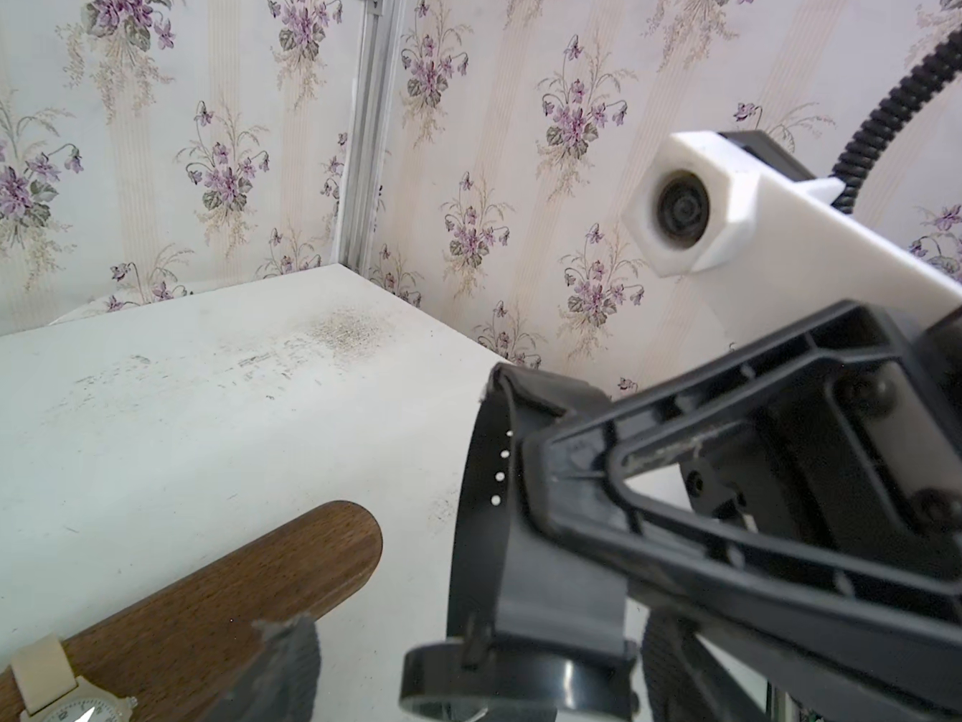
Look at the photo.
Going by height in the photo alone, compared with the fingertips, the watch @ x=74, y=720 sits lower.
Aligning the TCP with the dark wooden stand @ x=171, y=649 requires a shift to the left.
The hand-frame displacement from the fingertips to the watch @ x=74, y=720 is 0.151 meters left, 0.102 meters down and 0.040 meters forward.
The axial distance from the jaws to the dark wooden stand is 0.074 meters.
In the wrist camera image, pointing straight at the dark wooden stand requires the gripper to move down.
